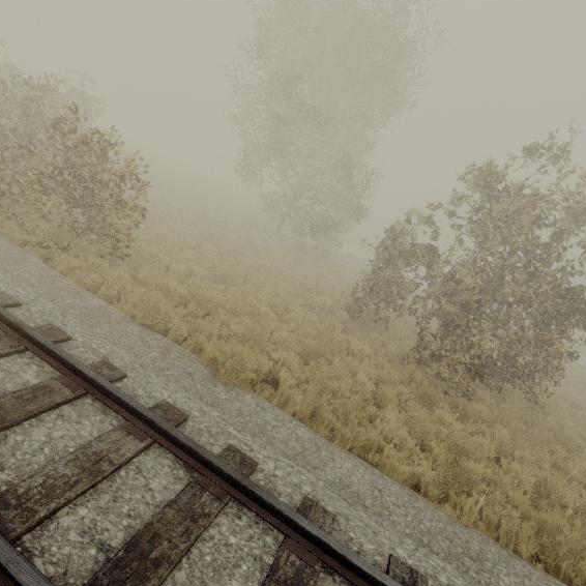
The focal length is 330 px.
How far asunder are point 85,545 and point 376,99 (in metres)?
20.8

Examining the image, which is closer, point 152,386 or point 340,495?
point 340,495

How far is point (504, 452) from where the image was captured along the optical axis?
285 inches

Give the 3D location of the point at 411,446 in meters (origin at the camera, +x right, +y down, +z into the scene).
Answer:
(2.18, 2.83, 5.85)

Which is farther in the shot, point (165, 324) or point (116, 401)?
point (165, 324)

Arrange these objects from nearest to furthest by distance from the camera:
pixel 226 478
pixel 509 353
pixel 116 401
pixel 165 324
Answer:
pixel 226 478 → pixel 116 401 → pixel 165 324 → pixel 509 353

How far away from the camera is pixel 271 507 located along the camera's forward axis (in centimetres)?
314

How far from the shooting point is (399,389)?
8.19 m

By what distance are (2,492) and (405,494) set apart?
14.6 feet

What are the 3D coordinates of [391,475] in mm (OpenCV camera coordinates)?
(1576, 2915, 5074)

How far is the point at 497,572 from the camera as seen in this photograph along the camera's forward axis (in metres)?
3.77

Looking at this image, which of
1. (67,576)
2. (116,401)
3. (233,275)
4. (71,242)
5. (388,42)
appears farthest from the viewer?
(388,42)

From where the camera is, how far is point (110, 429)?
3.58 m

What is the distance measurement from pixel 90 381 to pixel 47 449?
911 mm

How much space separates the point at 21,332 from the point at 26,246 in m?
4.58

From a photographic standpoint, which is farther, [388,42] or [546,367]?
[388,42]

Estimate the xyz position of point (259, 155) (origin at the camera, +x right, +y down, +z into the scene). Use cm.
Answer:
(-211, -872, 2175)

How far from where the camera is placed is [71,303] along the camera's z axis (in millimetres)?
5845

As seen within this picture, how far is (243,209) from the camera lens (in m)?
29.3

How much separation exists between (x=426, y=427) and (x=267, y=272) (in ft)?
27.7

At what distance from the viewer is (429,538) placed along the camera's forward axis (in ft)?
12.7

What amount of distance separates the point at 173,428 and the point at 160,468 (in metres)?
0.40

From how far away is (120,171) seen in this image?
919cm
